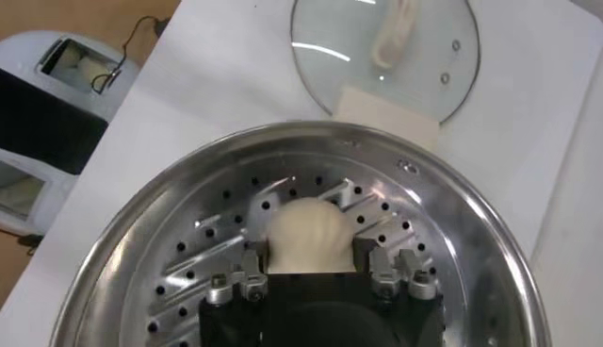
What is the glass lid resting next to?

The metal steamer tray

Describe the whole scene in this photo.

A black gripper holds a pale, rounded bun-like item over a shiny metal steamer tray with holes and slanted ridges. The tray sits on a white surface, with a round glass lid beyond it. At the left, a white and black device stands near a brown floor area.

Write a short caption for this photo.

A robot gripper handles a pale bun at a metal steamer.

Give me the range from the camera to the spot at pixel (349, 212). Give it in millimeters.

268 mm from the camera.

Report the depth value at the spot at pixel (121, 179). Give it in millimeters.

Estimated at 386 mm.

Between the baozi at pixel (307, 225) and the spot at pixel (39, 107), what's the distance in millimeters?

I'd say 842 mm.

